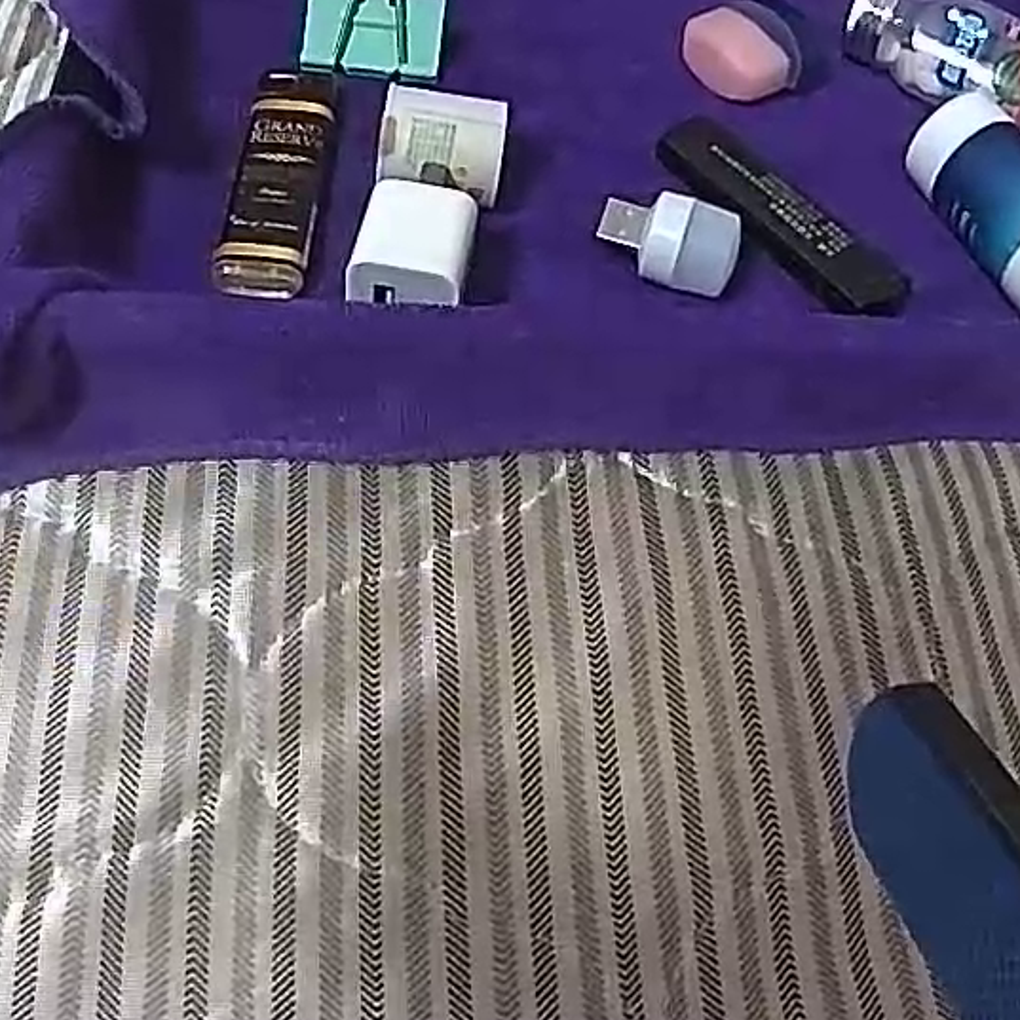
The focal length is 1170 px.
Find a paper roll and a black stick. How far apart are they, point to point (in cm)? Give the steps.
Paper roll: pixel (445, 137), depth ≈ 28.8 cm
Black stick: pixel (783, 213), depth ≈ 29.6 cm
Difference across the image ≈ 9.3 cm
Depth difference = 29.6 - 28.8 = 0.8 cm
Straight-line distance = sqrt(difference across the image^2 + depth difference^2) = sqrt(9.3^2 + 0.8^2) = 9.3 cm
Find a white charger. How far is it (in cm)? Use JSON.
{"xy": [413, 242], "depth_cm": 26.3}
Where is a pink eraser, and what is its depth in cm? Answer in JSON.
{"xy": [736, 48], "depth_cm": 33.3}
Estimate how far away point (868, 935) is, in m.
0.193
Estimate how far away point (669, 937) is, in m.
0.195
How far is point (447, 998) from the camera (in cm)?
18.8
